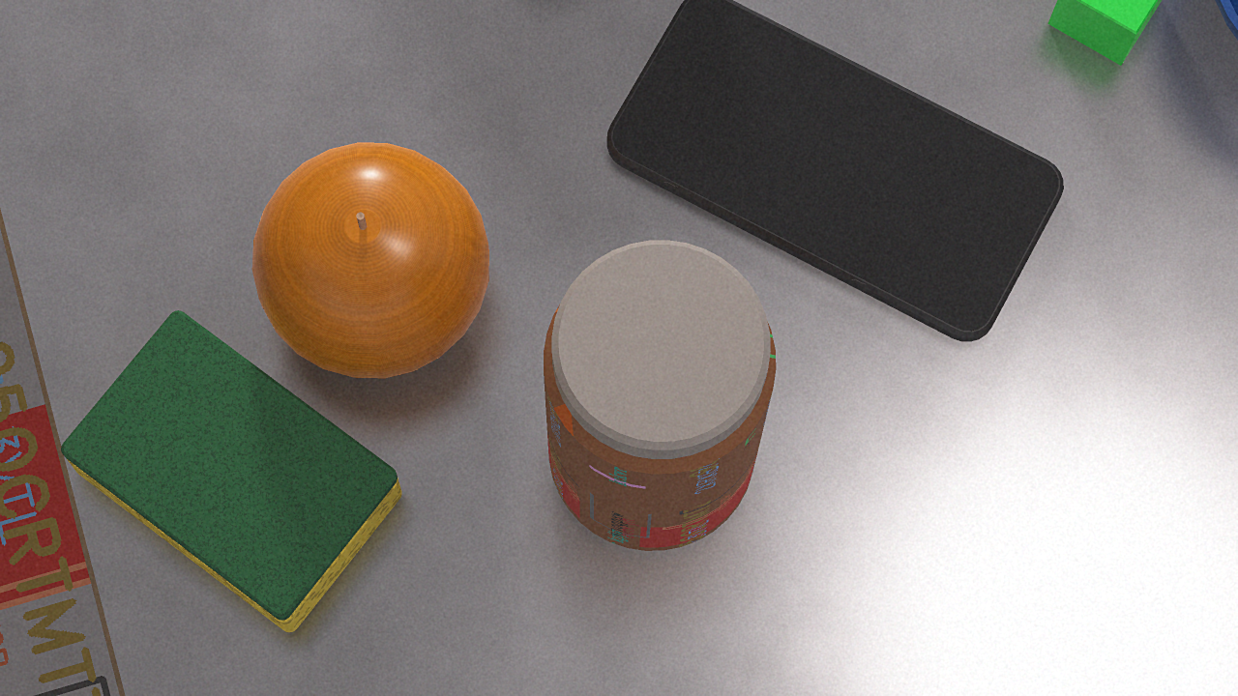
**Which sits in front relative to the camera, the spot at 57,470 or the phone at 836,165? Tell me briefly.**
Looks like the phone at 836,165.

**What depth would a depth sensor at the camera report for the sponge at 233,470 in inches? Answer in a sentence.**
I'd estimate 35.3 inches.

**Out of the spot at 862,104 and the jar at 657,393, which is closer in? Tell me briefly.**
Should be the jar at 657,393.

